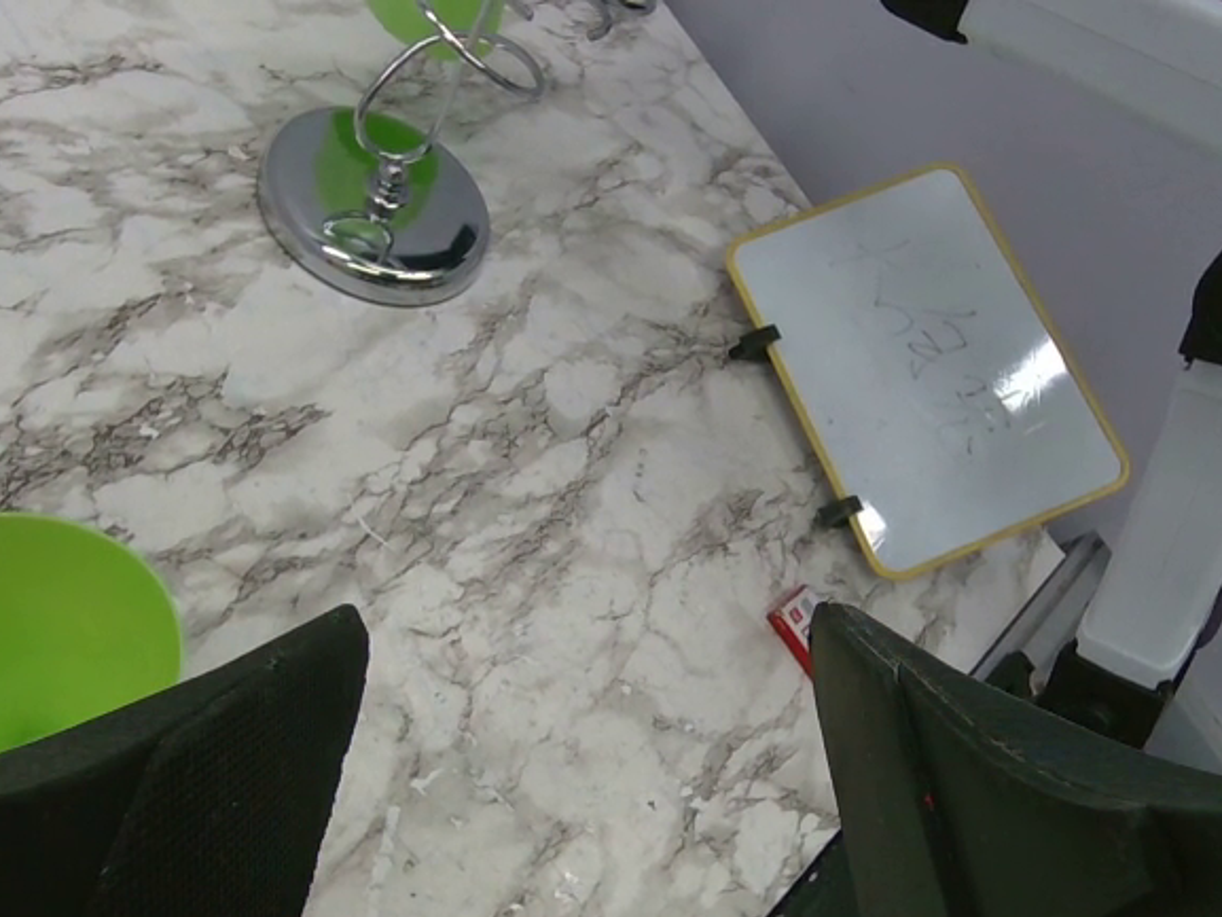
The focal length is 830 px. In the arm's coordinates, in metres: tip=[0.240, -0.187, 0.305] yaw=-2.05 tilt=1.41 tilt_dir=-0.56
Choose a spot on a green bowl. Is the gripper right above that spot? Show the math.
Green bowl: pixel (62, 634)
Spot straight below the gripper: (304, 844)
Gap right in the picture ~ -0.103 m
Gap up in the picture ~ 0.046 m
Picture right, in the arm's axes = (cos(yaw), sin(yaw)) = (cos(-2.05), sin(-2.05)) = (-0.461, -0.887)
Picture up, in the arm's axes = (-sin(yaw), cos(yaw)) = (0.887, -0.461)
Move = gap right * picture right + gap up * picture up = -0.103 * (-0.461, -0.887) + 0.046 * (0.887, -0.461) = (0.088, 0.070) m
Goal = tip + move = (0.240, -0.187) + (0.088, 0.070) = (0.328, -0.117) m
Distance to move = sqrt(0.088**2 + 0.070**2) = 0.112 m
Lined up (within 0.02 m)? 0.112 >= 0.02, so no
